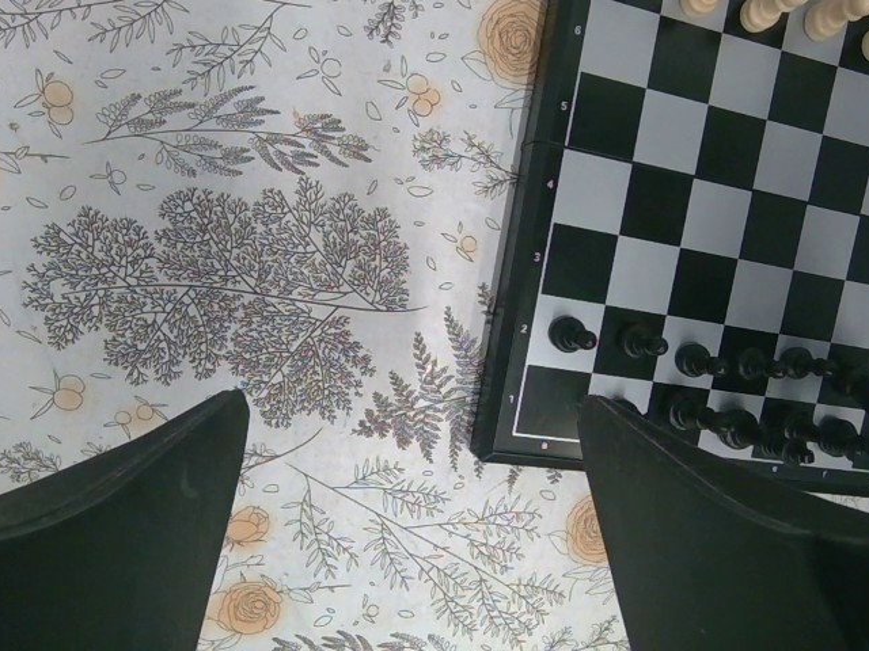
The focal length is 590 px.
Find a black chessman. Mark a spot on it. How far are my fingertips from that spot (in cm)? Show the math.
Where the fingertips would meet: at (415, 405), depth ≈ 14.9 cm
Black chessman: at (698, 365), depth ≈ 26.8 cm
Forward = object depth - fingertip depth = 26.8 - 14.9 = 11.9 cm
Right of the fingertips ≈ 12.9 cm
Down from the fingertips ≈ -0.3 cm
Distance = √(forward² + right² + down²) = √(11.9² + 12.9² + (-0.3)²) = 17.6 cm
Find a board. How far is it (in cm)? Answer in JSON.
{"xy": [754, 200], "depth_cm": 27.0}
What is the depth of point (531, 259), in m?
0.25
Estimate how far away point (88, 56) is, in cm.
22.3
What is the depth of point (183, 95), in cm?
23.2
